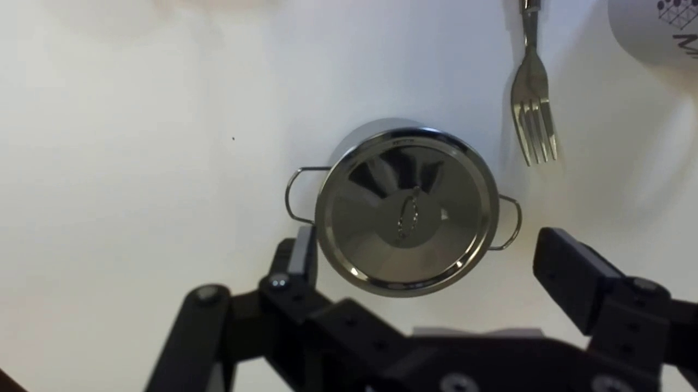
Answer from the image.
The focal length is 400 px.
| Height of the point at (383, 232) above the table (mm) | 63 |
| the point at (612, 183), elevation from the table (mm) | 0 |
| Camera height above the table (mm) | 266 |
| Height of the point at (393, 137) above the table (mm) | 64 |
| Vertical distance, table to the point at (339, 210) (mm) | 65 |
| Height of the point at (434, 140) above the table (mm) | 65 |
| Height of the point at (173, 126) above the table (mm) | 0 |
